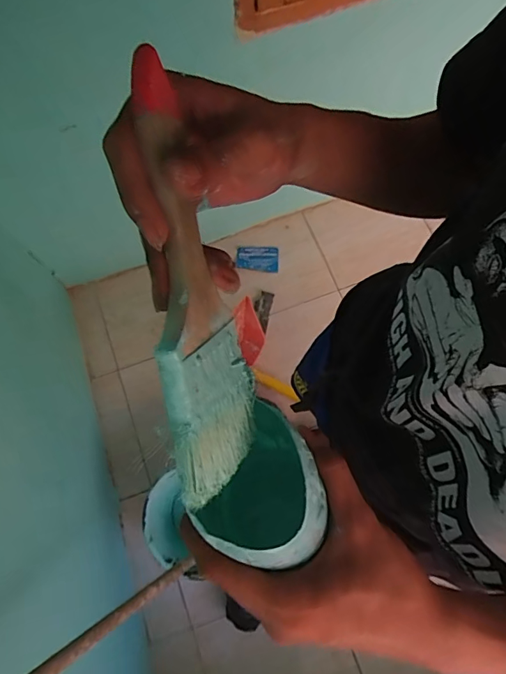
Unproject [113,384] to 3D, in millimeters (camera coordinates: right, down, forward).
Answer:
(-484, 165, 1527)

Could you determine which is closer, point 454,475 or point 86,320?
point 454,475

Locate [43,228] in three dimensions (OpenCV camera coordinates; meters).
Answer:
(-0.638, -0.331, 1.338)

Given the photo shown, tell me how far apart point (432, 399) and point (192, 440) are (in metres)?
0.155

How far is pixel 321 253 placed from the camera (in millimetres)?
1589

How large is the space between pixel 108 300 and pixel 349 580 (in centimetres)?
148.8

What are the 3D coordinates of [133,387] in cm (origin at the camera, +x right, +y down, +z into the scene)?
(-41.1, 17.5, 152.0)

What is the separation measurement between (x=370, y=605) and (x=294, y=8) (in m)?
1.039

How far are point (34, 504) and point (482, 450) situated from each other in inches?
52.45

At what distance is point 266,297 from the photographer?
1.545m

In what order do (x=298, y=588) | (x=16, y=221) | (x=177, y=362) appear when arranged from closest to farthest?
(x=177, y=362), (x=298, y=588), (x=16, y=221)

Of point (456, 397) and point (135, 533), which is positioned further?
point (135, 533)

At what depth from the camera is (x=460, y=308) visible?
24.7 centimetres

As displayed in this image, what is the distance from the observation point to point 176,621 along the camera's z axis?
3.891 ft

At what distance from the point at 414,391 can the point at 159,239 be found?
0.628ft

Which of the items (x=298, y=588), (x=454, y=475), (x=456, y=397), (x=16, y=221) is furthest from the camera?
(x=16, y=221)

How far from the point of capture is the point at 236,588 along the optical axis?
8.81 inches

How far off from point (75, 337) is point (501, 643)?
5.047 feet

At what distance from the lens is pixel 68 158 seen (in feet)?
3.932

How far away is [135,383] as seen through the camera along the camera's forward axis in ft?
4.997

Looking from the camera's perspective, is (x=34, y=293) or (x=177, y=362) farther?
(x=34, y=293)

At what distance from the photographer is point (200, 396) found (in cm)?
19.5

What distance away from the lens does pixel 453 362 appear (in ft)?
0.839
